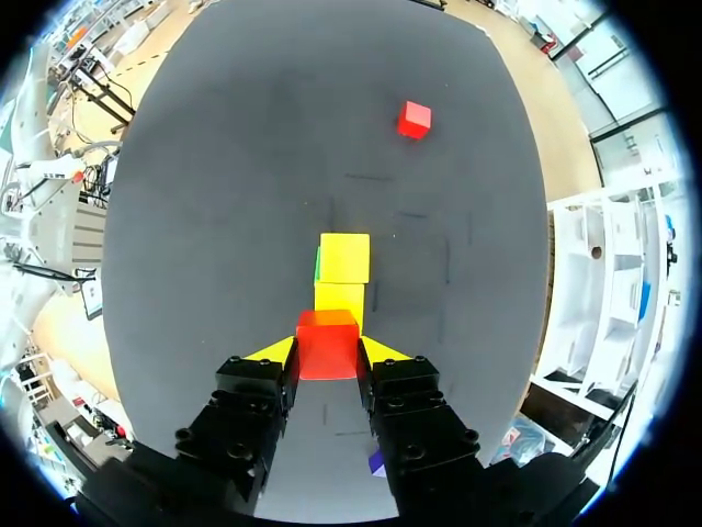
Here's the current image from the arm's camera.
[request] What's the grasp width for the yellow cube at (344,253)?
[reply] around 2.9 centimetres
